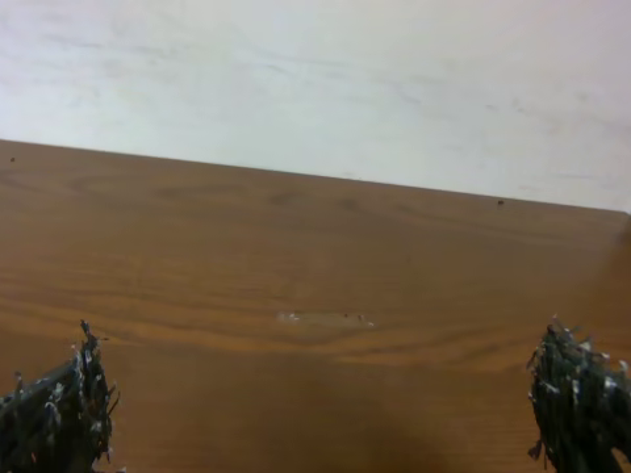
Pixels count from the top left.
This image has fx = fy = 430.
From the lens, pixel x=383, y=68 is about 54.3 centimeters away.
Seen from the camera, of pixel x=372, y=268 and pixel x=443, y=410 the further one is pixel x=372, y=268.
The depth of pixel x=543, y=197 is 65.0 centimeters.
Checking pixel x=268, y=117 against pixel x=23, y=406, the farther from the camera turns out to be pixel x=268, y=117.
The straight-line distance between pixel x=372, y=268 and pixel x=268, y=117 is 26.5 centimeters.
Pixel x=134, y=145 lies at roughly 58.2 centimeters from the camera.
